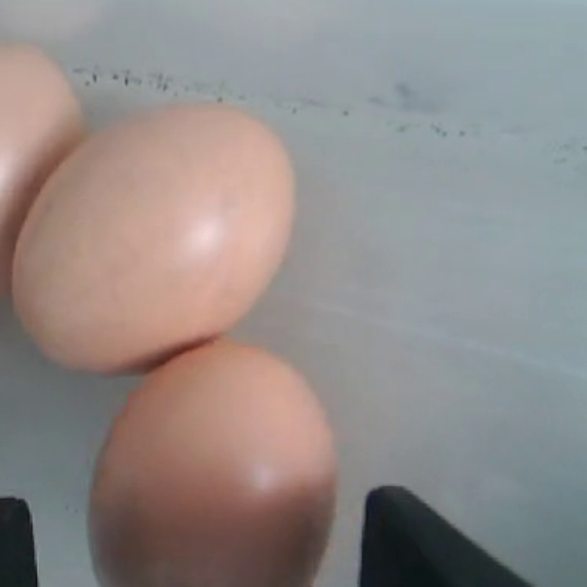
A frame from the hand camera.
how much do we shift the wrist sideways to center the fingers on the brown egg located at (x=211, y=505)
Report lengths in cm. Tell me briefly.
Something like 0.2 centimeters to the right.
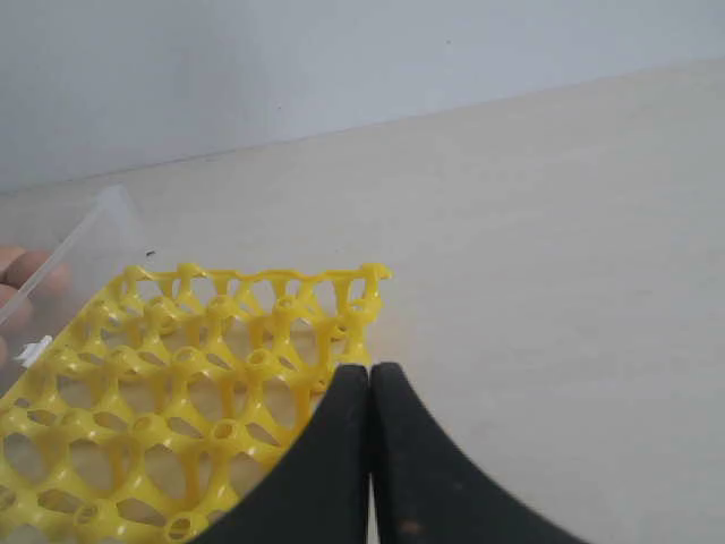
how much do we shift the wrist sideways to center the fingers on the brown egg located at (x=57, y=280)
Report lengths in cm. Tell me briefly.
Something like 21.3 centimeters to the left.
